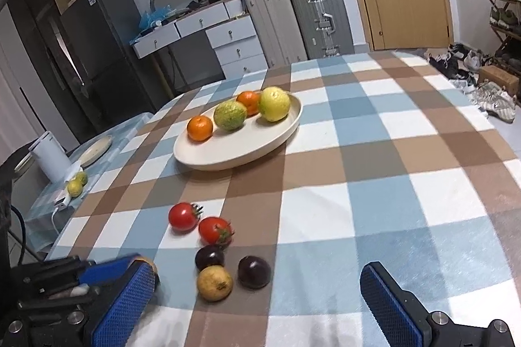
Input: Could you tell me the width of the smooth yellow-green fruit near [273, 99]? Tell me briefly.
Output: Around 4.5 centimetres, I'd say.
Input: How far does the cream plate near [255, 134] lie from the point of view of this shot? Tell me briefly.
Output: 35.2 centimetres from the camera.
